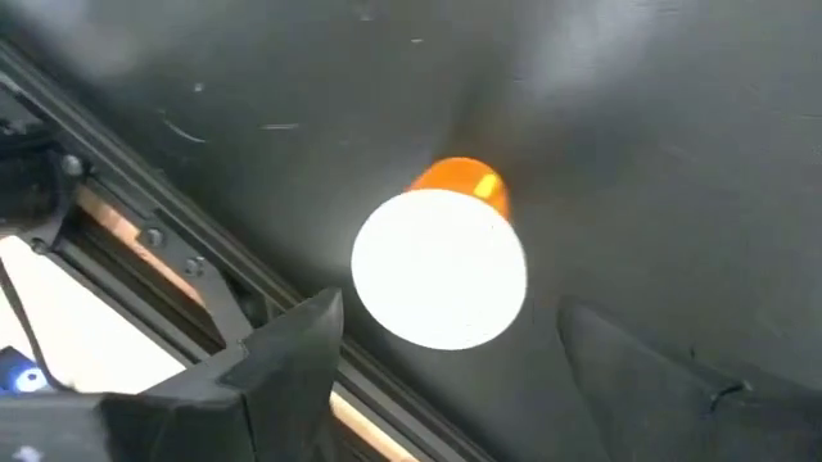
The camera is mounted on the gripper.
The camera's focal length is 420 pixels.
Distance from the end of the fingers to the white cap near column 441, row 267, please. Use centimeters.
1.2 cm
